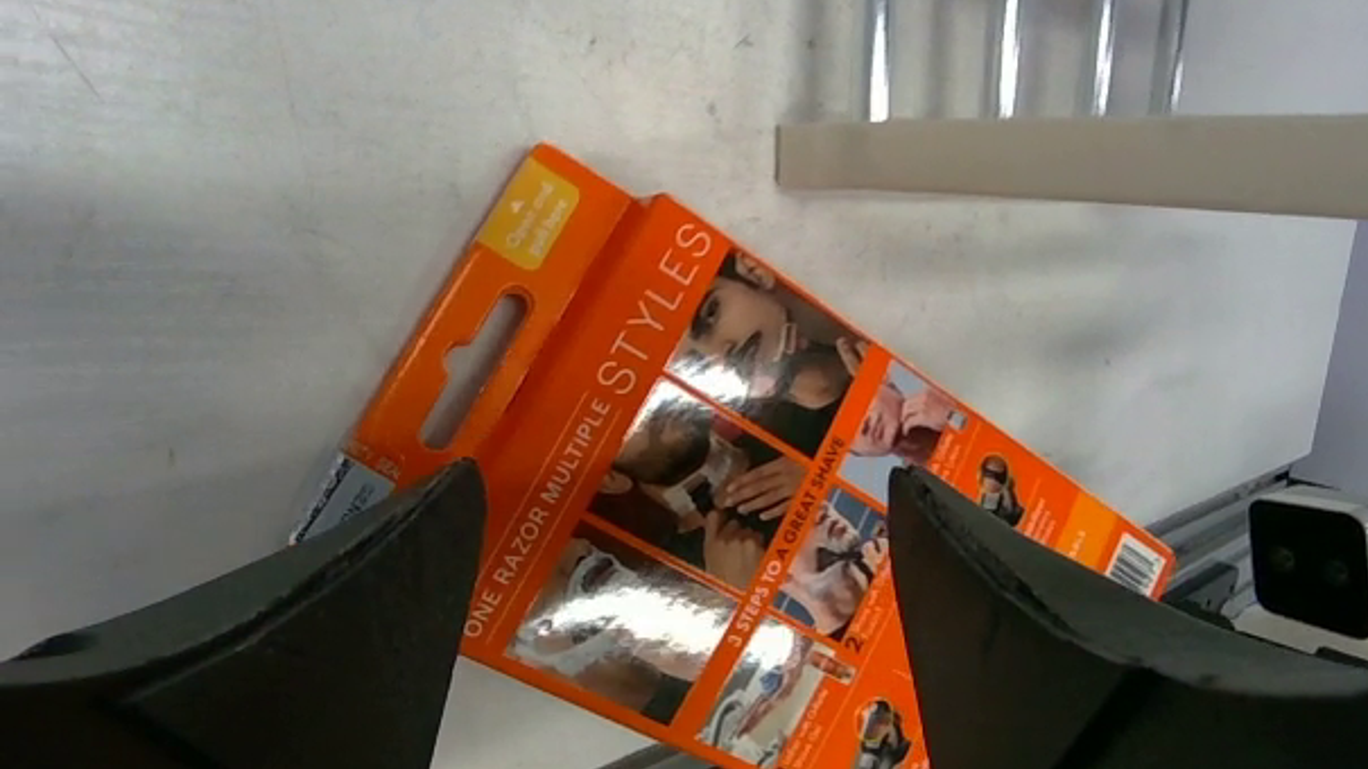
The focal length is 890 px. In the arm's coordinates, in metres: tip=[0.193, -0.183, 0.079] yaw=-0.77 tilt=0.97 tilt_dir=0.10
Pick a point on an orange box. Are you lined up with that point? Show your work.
Orange box: at (686, 435)
Going straight down, the gripper lands at: (582, 440)
Error right in the image: about 0.020 m
Error up in the image: about 0.000 m
Image right, in the arm's axes = (cos(yaw), sin(yaw)) = (cos(-0.77), sin(-0.77)) = (0.718, -0.696)
Image up, in the arm's axes = (-sin(yaw), cos(yaw)) = (0.696, 0.718)
Move = error right * image right + error up * image up = 0.020 * (0.718, -0.696) + 0.000 * (0.696, 0.718) = (0.014, -0.014) m
New position = tip + move = (0.193, -0.183) + (0.014, -0.014) = (0.207, -0.197) m
Length of the move = sqrt(0.014^2 + (-0.014)^2) = 0.01980 m
Lined up (within 0.02 m)? 0.01980 < 0.02, so yes
